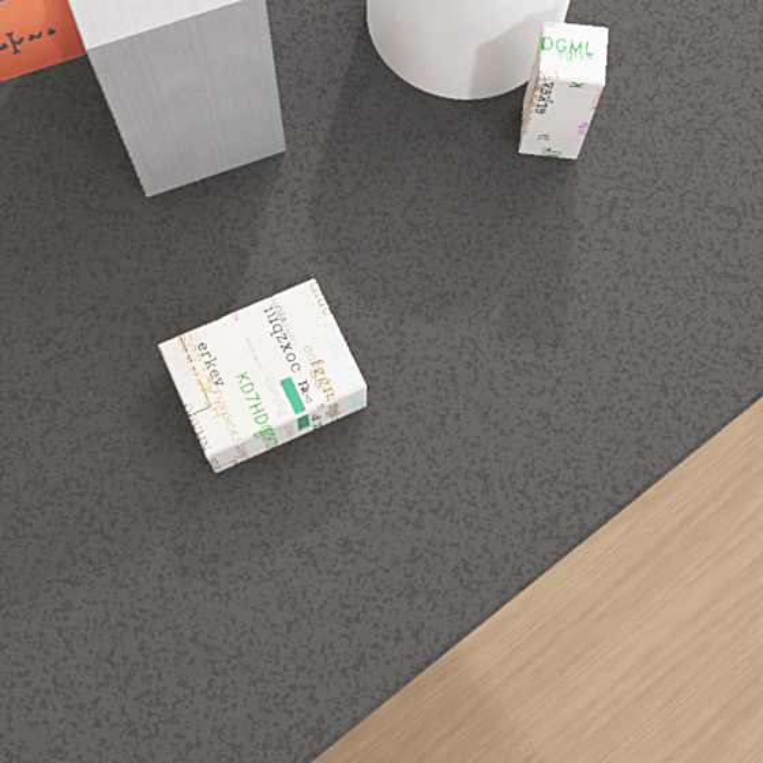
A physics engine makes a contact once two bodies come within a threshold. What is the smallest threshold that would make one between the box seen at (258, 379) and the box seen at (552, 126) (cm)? 10.3 cm
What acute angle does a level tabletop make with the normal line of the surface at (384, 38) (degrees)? 0°
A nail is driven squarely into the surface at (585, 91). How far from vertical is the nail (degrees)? 90°
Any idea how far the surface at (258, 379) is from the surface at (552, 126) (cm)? 14.9 cm
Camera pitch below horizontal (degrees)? 73°
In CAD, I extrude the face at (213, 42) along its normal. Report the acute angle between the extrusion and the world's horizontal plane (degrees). 0°
